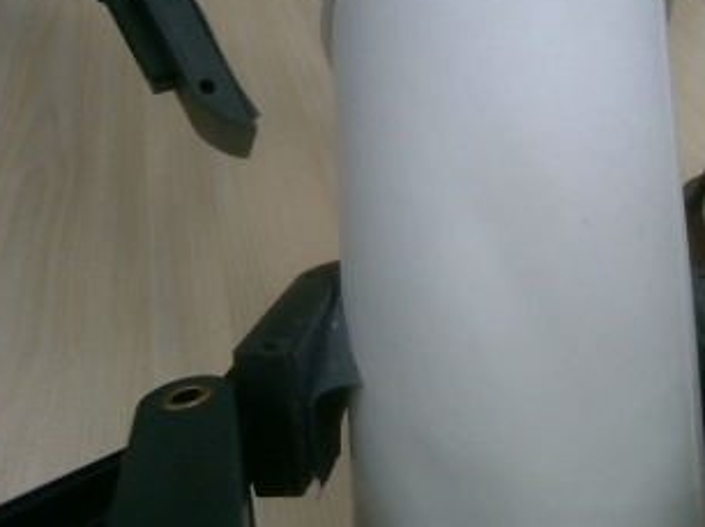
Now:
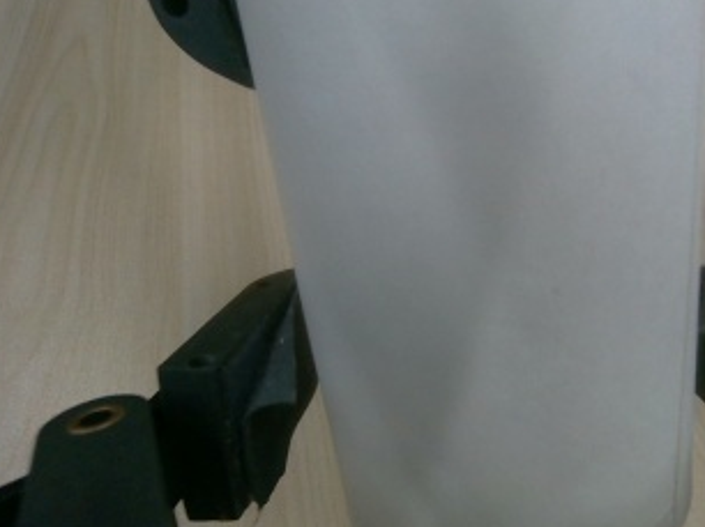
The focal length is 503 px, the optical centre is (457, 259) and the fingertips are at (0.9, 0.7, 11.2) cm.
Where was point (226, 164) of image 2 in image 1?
[191, 211]
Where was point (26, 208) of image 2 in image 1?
[1, 266]
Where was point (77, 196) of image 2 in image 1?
[49, 252]
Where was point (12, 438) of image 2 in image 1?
out of view
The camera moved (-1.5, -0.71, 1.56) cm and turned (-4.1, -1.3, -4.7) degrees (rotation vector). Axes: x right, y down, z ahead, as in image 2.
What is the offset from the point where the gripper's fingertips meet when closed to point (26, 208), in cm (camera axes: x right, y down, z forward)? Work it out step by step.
In image 1: (1, 266)
Lens distortion: small
Without the rotation = (1, 266) rotated by (4.1, 1.3, 4.7) degrees = (22, 194)
Parallax in y = 194 - 208 = -14 px
Pixels from centre = 194 - 259 = -65 px
Depth = (focal length × move down - pixels from centre × move ahead) / parallax = (503 × (-0.71) - (-65) × 1.56) / (-14) = (-357.13 - (-101.4)) / (-14) = -255.73 / (-14) = 18.3 cm
Right of the camera ≈ -15.9 cm
Down from the camera ≈ -1.9 cm
From the fingertips = (right, down, depth) - fingertips = (-15.9, -1.9, 18.3) - (0.9, 0.7, 11.2) = (-16.8, -2.6, 7.1) cm
Is that point where the fingertips would close? no
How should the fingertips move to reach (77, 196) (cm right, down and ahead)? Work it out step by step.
In image 1: (49, 252)
Lens distortion: small, but the parallax is too slight for a reliable depth
Depth by eye ≈ 18.4 cm
Right of the camera ≈ -14.1 cm
Down from the camera ≈ -2.3 cm
From the fingertips = (right, down, depth) - fingertips = (-14.1, -2.3, 18.4) - (0.9, 0.7, 11.2) = (-15.0, -3.0, 7.2) cm
Is that point where the fingertips would close? no
